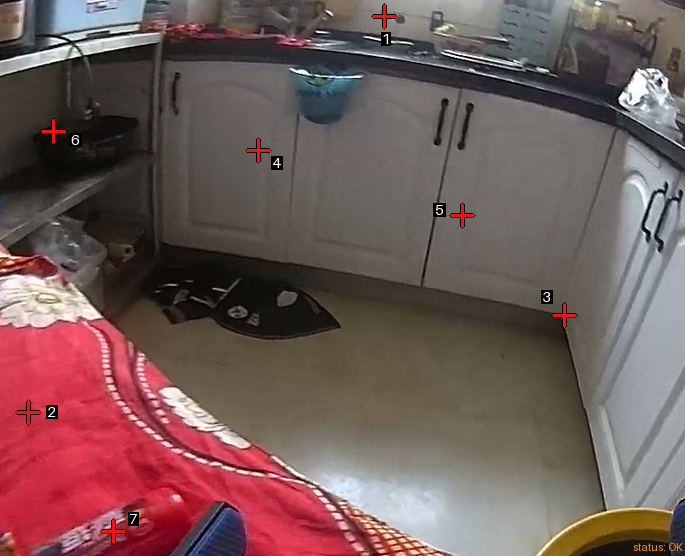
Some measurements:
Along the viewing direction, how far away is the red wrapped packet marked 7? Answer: 22 centimetres
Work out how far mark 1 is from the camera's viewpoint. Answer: 172 centimetres
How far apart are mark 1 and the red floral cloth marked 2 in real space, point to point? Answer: 178 centimetres
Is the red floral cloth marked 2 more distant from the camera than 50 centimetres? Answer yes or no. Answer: no
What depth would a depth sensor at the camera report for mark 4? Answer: 145 centimetres
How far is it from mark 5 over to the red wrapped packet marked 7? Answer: 129 centimetres
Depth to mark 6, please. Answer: 131 centimetres
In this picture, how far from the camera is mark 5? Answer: 140 centimetres
